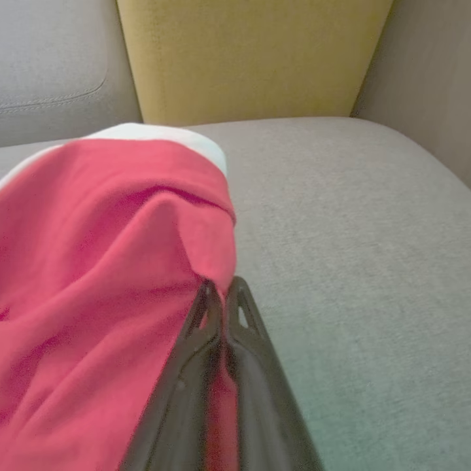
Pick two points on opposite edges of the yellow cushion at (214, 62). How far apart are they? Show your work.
Physical span ≈ 30.2 cm
Endpoints: (130, 62), (368, 62)
Apparent span = 368 − 130 = 238 px
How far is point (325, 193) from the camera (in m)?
0.27
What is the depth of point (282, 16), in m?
0.33
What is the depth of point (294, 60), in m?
0.37
